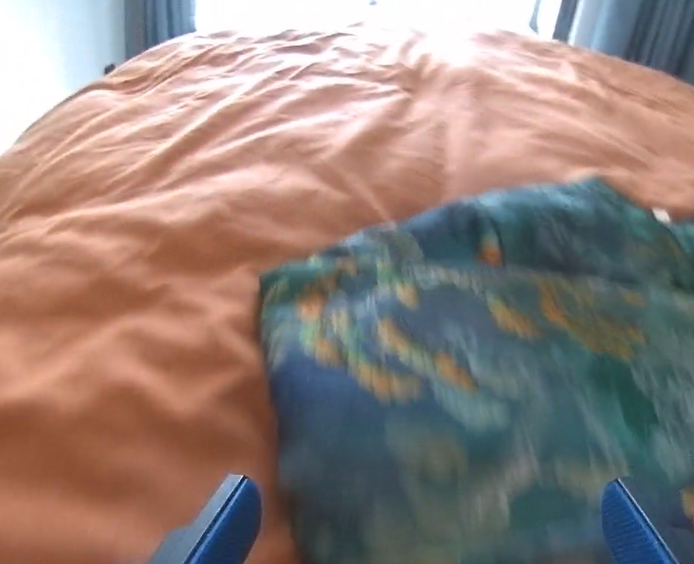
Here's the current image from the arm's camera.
Given the green patterned garment at (581, 422) and the orange bedspread at (99, 235), the farther one from the lens is the orange bedspread.
In this image, the depth of pixel (95, 90) is roughly 637 mm.
In camera coordinates, pixel (555, 37) has a depth of 2052 mm.
Of pixel (439, 150) and pixel (432, 435), the more distant from the viewpoint is pixel (439, 150).
Pixel (122, 216) has a depth from the camera of 326 mm.
